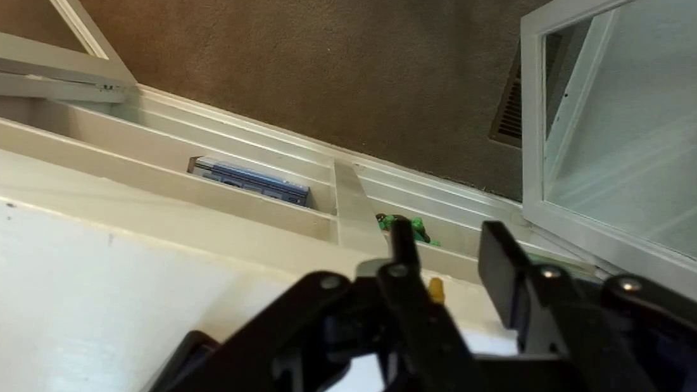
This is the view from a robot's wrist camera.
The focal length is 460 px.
### Compute the depth of point <75, 157> in camera coordinates. Roughly is fine.
54 centimetres

### Estimate depth: point <359, 75>. Roughly is fine.
120 centimetres

### Nearer to camera: point <276, 217>, or point <214, 26>?
point <276, 217>

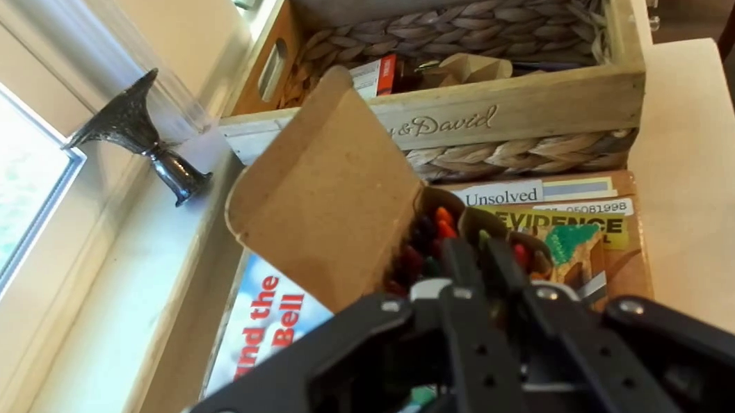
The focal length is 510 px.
### Compute the depth of point <499, 382> in camera coordinates. Roughly is fine.
9 centimetres

### Estimate depth: point <435, 158>. Roughly is fine.
38 centimetres

### Nearer to camera: point <430, 255>, or point <561, 348>?
point <561, 348>

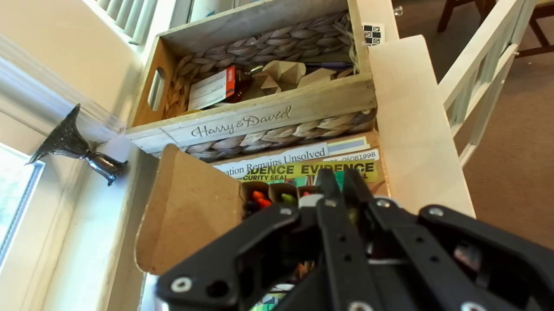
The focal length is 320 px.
### Compute the depth of point <213, 144> in camera coordinates. Roughly is fine.
40 centimetres

### Estimate depth: point <69, 58>. Roughly is fine.
41 centimetres

### Nearer to camera: point <185, 221>, or point <523, 80>?
point <185, 221>

